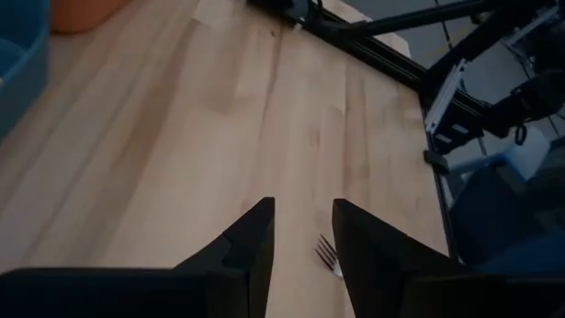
How long would a straight line from the spot at pixel column 552, row 195 to the spot at pixel column 236, row 187 be?
a. 130.7 cm
b. 231.5 cm
=> a.
distance from camera to the spot at pixel column 236, row 187?
a. 33.9 cm
b. 68.1 cm
=> a.
Estimate how far from the lens the spot at pixel column 299, row 216 is.
a. 13.0 cm
b. 21.7 cm
c. 36.0 cm
d. 59.9 cm
=> c.
depth of the spot at pixel column 282, row 296
a. 50.5 cm
b. 30.4 cm
=> b.
How long would a straight line from the spot at pixel column 282, row 296 to the spot at pixel column 21, row 199 be?
a. 14.7 cm
b. 25.0 cm
=> b.
What's the camera depth reading for the spot at pixel column 552, row 195?
a. 876.5 cm
b. 438.7 cm
c. 109.9 cm
d. 219.6 cm
=> c.
